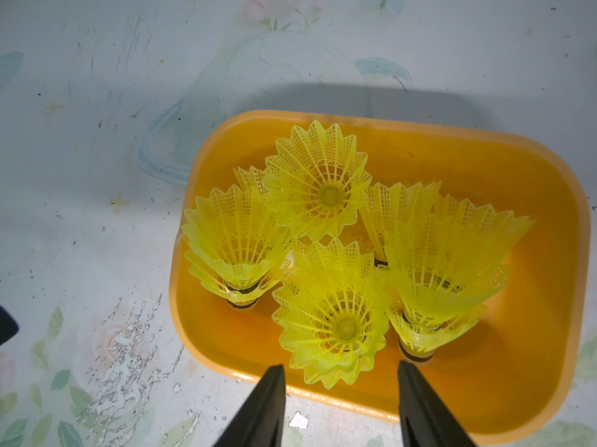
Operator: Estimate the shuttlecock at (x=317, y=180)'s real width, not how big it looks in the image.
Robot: approx. 2.5 in
